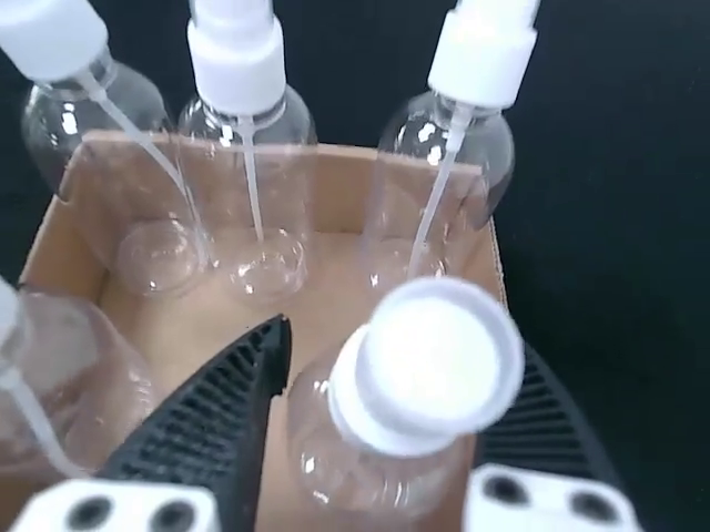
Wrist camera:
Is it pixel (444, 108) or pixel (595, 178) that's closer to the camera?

Pixel (444, 108) is the nearer one.

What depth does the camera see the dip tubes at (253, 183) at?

The depth is 0.148 m.

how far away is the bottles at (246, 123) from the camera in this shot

Depth: 0.130 m.

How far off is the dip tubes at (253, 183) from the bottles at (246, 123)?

My estimate is 0.022 m.

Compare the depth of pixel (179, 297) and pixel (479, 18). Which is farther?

That would be pixel (179, 297).

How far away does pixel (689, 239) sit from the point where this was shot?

0.243 m.

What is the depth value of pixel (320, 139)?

It's about 0.259 m away.

